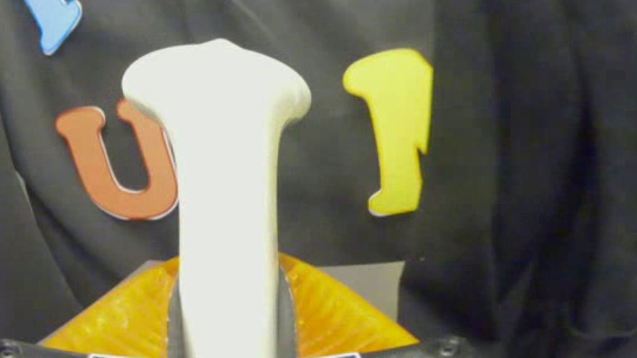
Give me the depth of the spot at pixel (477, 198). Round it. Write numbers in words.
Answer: ten inches
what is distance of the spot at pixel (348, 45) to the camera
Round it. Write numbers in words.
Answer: twenty-two inches
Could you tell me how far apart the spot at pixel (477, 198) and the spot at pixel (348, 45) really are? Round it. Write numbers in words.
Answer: sixteen inches
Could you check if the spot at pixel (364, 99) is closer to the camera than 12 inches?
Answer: no
